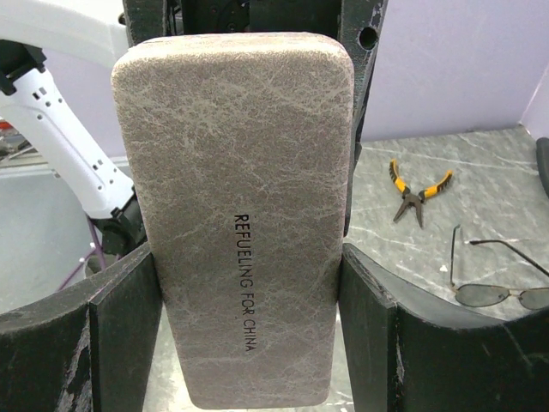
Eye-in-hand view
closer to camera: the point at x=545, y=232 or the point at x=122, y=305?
The point at x=122, y=305, by the look of it.
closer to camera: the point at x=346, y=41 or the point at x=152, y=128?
The point at x=152, y=128, by the look of it.
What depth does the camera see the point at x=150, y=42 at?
Somewhere near 10.2 centimeters.
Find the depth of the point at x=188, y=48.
Maybe 9.6 centimeters.
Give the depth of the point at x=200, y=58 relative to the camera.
It's about 9.5 centimeters away.
